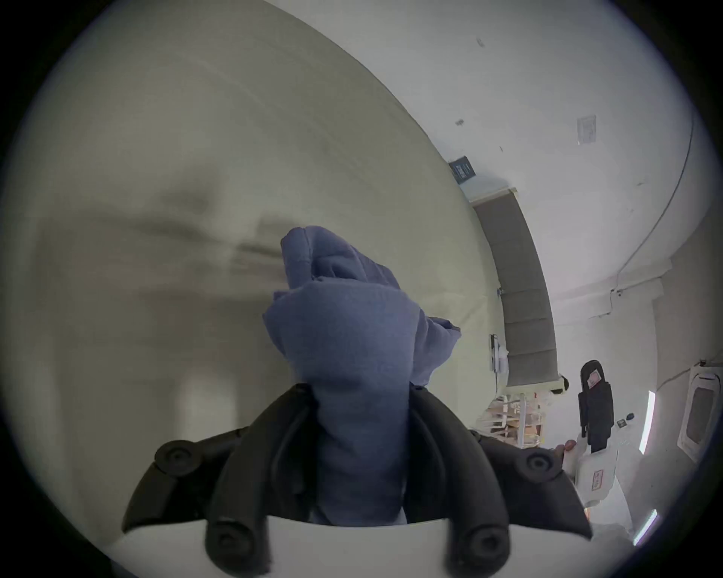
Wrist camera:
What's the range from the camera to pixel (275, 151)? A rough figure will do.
Roughly 16cm.
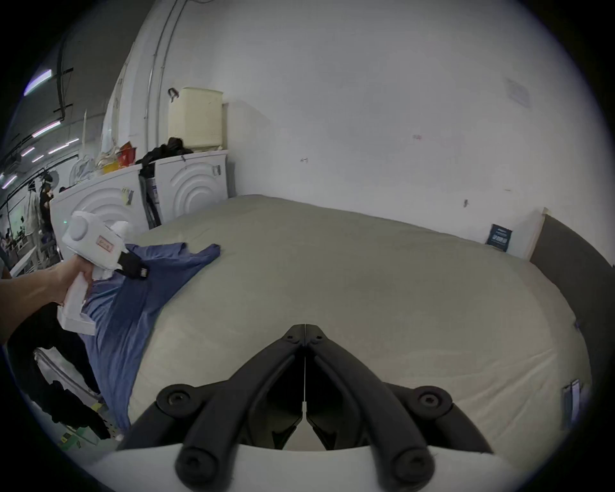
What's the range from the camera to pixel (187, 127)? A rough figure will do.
Roughly 85cm.
